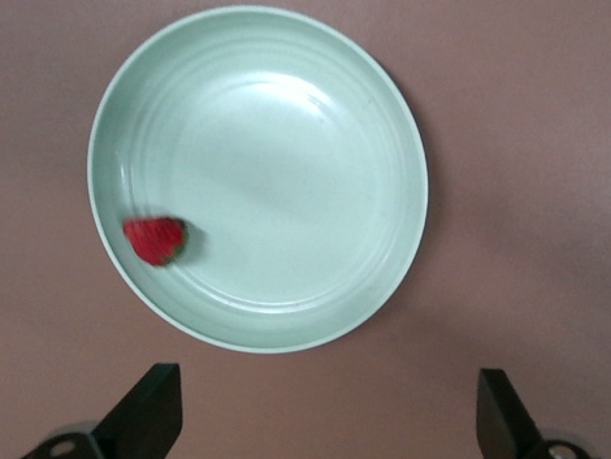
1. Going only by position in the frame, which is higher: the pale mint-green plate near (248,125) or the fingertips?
The pale mint-green plate near (248,125).
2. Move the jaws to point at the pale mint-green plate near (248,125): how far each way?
Left: 0.057 meters / up: 0.098 meters.
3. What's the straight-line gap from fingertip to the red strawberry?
0.181 meters.
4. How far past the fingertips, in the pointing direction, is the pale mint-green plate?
0.146 meters.
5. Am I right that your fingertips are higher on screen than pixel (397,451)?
Yes.
